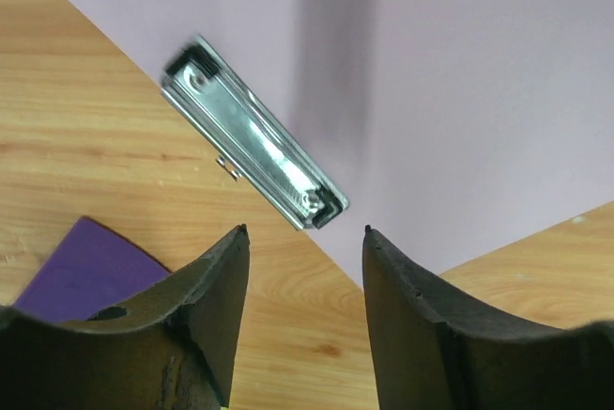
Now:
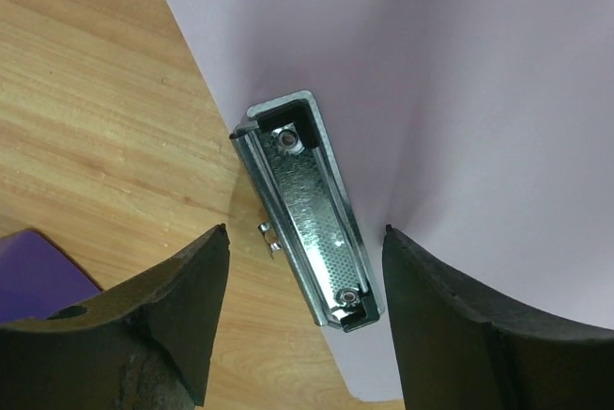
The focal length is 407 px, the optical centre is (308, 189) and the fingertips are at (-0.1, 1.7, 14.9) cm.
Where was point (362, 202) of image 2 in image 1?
[272, 103]
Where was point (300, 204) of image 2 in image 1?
[236, 128]
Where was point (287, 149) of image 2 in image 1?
[203, 85]
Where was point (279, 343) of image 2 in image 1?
[286, 261]
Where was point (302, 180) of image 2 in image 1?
[226, 107]
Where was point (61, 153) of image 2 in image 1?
[74, 151]
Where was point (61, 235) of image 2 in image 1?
[103, 216]
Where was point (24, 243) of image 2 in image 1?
[82, 229]
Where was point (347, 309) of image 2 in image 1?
[315, 210]
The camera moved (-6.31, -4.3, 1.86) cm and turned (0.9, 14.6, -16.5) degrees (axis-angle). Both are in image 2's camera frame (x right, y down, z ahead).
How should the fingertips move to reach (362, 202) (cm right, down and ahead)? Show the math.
Match in image 1: (272, 103)
Lens distortion: small
Corrected for the turn = (272, 103) rotated by (-0.9, -14.6, 16.5) degrees = (192, 83)
Disparity in x = 192 − 362 = -170 px
Pixels from centre = 192 − 308 = -116 px
Depth = (focal length × move right − pixels from centre × move ahead) ÷ disparity = (407 × (-6.31) − (-116) × 1.86) ÷ (-170) = (-2568.17 − (-215.76)) ÷ (-170) = -2352.41 ÷ (-170) = 13.8 cm
Right of the camera = (x − centre x) × depth ÷ focal length = (362 − 308) × 13.8 ÷ 407 = 1.8 cm
Down from the camera = (y − centre y) × depth ÷ focal length = (202 − 189) × 13.8 ÷ 407 = 0.4 cm
Offset = (right, down, depth) − fingertips = (1.8, 0.4, 13.8) − (-0.1, 1.7, 14.9) = (1.9, -1.3, -1.1) cm
Between the fingers? maybe
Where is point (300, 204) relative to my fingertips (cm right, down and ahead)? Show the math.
Match in image 1: (236, 128)
Lens distortion: small
Corrected for the turn = (236, 128) rotated by (-0.9, -14.6, 16.5) degrees = (145, 95)
Disparity in x = 145 − 300 = -155 px
Pixels from centre = 145 − 308 = -163 px
Depth = (focal length × move right − pixels from centre × move ahead) ÷ disparity = (407 × (-6.31) − (-163) × 1.86) ÷ (-155) = (-2568.17 − (-303.18)) ÷ (-155) = -2264.99 ÷ (-155) = 14.6 cm
Right of the camera = (x − centre x) × depth ÷ focal length = (300 − 308) × 14.6 ÷ 407 = -0.3 cm
Down from the camera = (y − centre y) × depth ÷ focal length = (204 − 189) × 14.6 ÷ 407 = 0.5 cm
Offset = (right, down, depth) − fingertips = (-0.3, 0.5, 14.6) − (-0.1, 1.7, 14.9) = (-0.2, -1.2, -0.3) cm
Between the fingers? maybe
